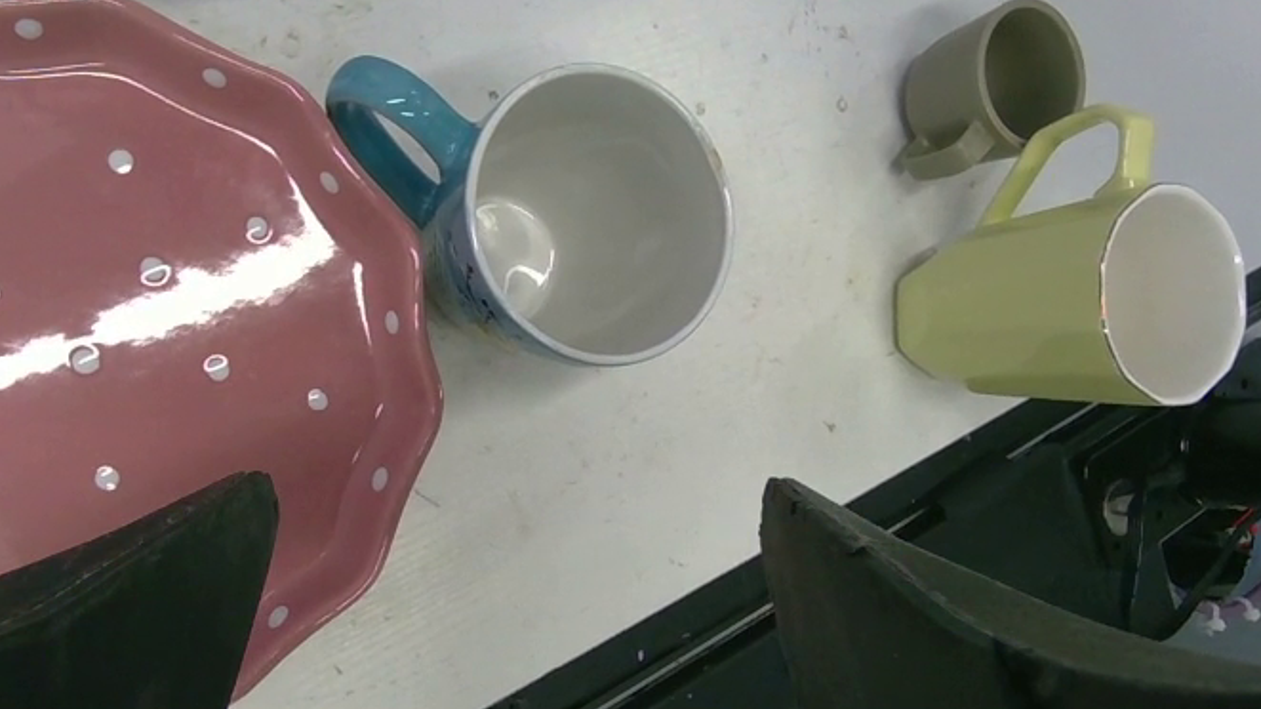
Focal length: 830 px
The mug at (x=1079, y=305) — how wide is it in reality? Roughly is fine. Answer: About 11 cm.
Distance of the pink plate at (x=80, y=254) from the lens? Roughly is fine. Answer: The camera is 22 cm from the pink plate at (x=80, y=254).
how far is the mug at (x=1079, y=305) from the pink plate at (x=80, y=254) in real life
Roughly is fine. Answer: About 33 cm apart.
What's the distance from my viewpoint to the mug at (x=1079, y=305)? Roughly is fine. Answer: That's 30 cm.
